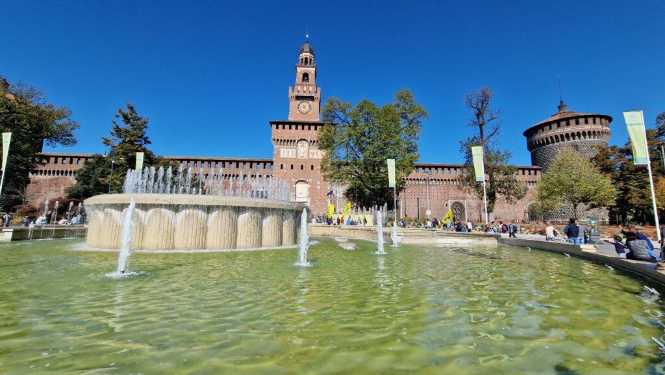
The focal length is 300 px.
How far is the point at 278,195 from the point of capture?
1894 centimetres

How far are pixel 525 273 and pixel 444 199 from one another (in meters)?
39.5

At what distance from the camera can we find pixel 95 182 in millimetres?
29828

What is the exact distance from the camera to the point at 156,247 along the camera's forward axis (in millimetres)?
7637

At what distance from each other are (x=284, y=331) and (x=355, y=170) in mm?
23199

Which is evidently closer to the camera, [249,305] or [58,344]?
[58,344]

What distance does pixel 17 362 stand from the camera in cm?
188

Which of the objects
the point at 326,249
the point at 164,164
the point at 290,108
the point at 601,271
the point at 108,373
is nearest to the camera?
the point at 108,373

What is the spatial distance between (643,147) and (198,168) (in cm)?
4125

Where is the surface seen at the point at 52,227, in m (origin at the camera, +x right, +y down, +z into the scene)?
(-13.10, 1.85, 14.22)

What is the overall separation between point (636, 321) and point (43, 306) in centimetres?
592

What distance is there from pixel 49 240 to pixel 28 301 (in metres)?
11.7

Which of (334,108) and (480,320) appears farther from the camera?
(334,108)

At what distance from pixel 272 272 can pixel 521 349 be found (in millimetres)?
3790

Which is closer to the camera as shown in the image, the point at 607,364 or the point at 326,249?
the point at 607,364

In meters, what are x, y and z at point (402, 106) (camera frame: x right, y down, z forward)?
(6.04, -7.03, 26.33)

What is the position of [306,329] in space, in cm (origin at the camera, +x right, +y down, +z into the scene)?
(-22, 119, 255)

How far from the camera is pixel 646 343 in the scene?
2461mm

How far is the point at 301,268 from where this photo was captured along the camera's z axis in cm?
564

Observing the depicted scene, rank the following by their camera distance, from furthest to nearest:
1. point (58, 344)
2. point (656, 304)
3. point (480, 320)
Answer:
point (656, 304) > point (480, 320) > point (58, 344)

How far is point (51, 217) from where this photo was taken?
28906 millimetres

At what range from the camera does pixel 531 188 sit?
4297 cm

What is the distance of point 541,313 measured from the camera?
10.4 ft
